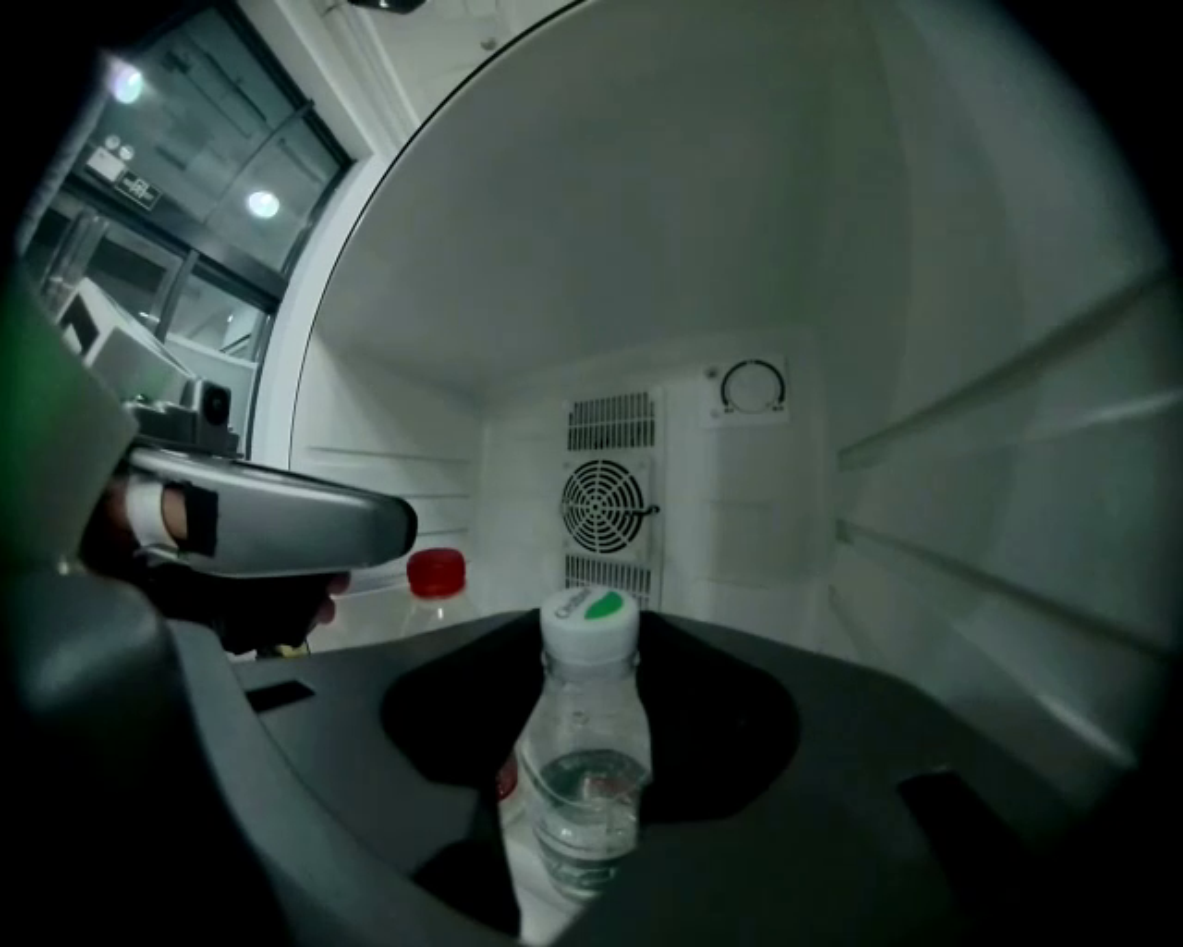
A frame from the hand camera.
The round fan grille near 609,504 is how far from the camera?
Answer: roughly 22.7 centimeters
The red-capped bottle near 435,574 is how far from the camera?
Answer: roughly 12.6 centimeters
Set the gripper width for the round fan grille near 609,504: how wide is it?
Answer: roughly 8.2 centimeters
